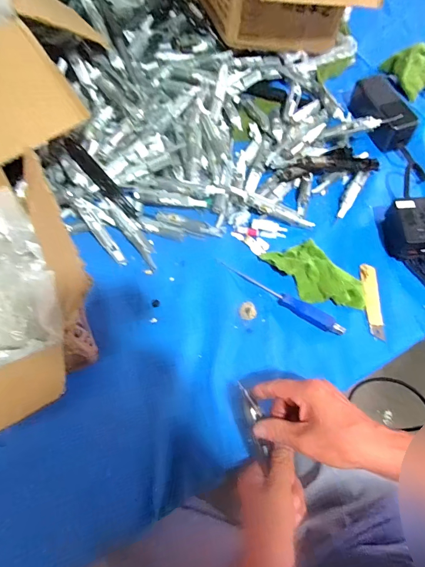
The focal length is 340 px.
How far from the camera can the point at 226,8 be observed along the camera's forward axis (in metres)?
0.56

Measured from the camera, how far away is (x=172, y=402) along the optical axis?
0.40 m

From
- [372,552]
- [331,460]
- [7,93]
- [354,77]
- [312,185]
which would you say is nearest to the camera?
[331,460]

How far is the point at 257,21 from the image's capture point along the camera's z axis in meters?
0.57

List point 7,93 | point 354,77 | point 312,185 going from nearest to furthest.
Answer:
point 7,93
point 312,185
point 354,77

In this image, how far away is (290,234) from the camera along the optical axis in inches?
19.64

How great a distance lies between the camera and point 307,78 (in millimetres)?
648

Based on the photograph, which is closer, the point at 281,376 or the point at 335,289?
the point at 281,376

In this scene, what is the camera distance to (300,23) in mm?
586

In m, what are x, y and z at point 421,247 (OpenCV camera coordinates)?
(0.294, -0.049, 0.448)

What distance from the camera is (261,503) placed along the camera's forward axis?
1.010 ft

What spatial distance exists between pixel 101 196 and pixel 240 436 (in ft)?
1.29

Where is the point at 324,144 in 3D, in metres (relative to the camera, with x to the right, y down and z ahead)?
(0.193, -0.232, 0.575)

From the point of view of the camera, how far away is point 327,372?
40.0 cm

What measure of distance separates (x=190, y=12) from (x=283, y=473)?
704 millimetres

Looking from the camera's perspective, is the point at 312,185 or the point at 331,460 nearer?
the point at 331,460

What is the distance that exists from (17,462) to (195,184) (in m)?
0.43

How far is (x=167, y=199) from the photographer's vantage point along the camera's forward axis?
51.7 centimetres

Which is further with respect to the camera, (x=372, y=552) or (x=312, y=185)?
(x=312, y=185)

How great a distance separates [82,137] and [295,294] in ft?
1.29

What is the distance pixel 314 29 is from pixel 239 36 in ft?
0.44

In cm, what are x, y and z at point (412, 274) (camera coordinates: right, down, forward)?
(29.0, -1.2, 45.9)

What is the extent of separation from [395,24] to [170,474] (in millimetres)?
936
